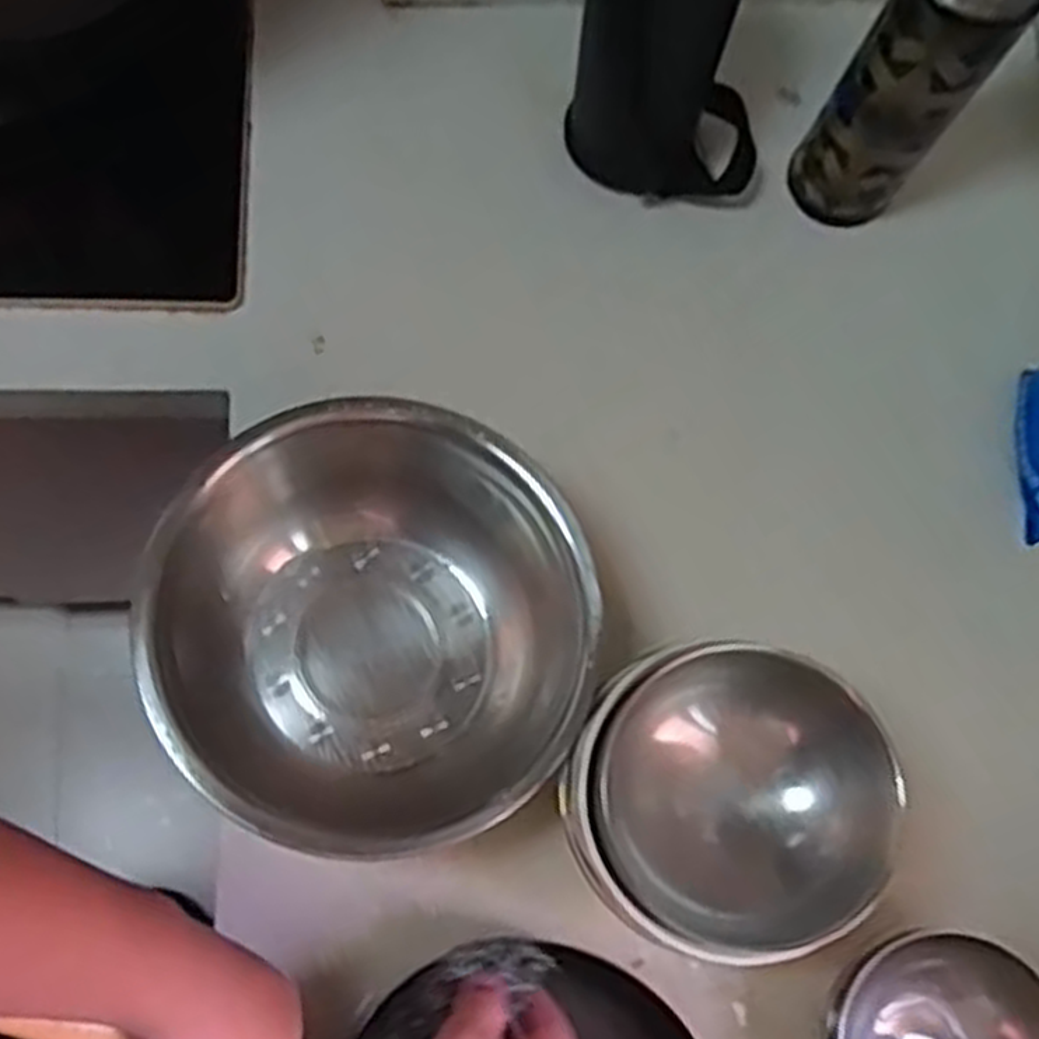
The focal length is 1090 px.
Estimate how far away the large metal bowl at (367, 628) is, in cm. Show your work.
Edges: (132, 628), (603, 628)
Real span ~ 25.5 cm
Span in pixels = 603 - 132 = 471 px
Depth = focal length * real span / span in pixels = 1090 * 25.5 / 471 = 59.0 cm
